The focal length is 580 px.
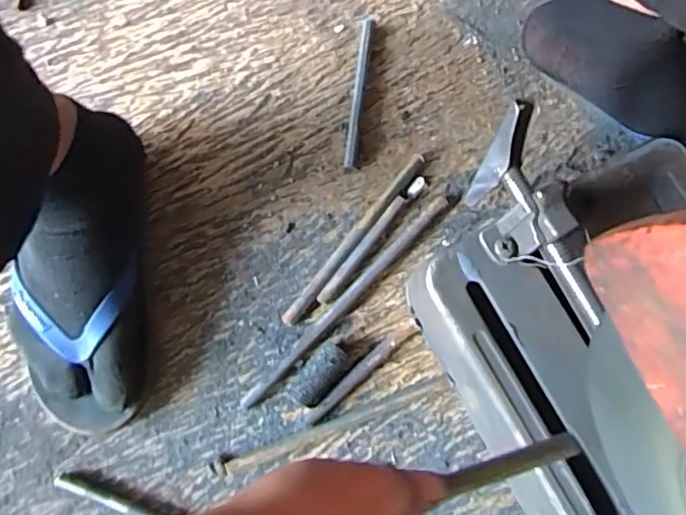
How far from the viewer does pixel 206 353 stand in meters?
0.49

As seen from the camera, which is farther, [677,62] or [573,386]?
[677,62]

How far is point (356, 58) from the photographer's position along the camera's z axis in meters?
0.56

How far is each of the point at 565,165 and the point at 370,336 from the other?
0.25 m

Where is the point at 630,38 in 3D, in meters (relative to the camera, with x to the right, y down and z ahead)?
(0.225, -0.172, 0.453)

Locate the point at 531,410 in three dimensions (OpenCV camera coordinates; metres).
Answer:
(0.140, 0.113, 0.430)

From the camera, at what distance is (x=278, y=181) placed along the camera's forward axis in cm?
53.3

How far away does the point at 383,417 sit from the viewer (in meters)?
0.49

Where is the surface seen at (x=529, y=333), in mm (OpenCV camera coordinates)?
(144, 58, 446)

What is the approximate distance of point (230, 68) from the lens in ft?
1.82

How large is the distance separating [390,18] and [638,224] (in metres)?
0.42

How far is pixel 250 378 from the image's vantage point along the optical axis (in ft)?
1.62

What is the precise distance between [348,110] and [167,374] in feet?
0.95

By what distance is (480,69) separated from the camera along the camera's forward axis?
0.56m

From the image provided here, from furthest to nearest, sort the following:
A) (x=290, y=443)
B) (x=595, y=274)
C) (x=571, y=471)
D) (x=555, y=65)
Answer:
(x=555, y=65), (x=290, y=443), (x=571, y=471), (x=595, y=274)

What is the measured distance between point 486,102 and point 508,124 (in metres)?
0.17

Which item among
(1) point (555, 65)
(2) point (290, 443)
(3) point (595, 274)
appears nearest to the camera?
(3) point (595, 274)

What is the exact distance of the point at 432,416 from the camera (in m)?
0.49

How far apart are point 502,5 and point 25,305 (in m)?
0.52

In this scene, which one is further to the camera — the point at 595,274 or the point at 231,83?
the point at 231,83

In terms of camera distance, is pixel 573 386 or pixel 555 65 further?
pixel 555 65

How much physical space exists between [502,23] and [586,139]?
14.2 cm

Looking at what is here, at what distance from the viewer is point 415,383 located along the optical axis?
0.50 metres
